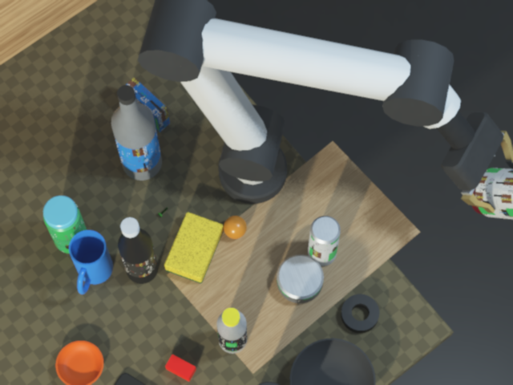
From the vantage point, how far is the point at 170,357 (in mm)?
2267

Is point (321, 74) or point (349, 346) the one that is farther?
point (349, 346)

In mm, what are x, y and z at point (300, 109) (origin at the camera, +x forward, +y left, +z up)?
(3446, -122, 227)

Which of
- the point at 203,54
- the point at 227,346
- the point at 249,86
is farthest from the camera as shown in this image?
the point at 249,86

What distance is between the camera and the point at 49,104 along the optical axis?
2.450m

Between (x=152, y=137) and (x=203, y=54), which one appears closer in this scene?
(x=203, y=54)

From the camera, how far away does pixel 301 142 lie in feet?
11.188

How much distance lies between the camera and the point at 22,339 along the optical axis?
2.280 meters

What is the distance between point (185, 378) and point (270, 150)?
0.431 meters

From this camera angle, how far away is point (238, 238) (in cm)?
234.8

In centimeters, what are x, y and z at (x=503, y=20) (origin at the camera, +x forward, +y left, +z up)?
(354.2, -69.5, 48.3)

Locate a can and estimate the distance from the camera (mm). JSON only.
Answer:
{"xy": [324, 240], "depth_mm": 2204}

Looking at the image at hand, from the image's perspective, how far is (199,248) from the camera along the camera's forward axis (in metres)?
2.308

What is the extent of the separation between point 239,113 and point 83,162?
1.399 ft

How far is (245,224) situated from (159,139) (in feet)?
0.816

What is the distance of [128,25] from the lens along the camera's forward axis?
2513mm

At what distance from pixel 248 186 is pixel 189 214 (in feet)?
0.401

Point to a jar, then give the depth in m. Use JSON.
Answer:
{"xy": [496, 192], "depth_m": 2.170}

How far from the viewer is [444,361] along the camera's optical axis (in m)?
3.189
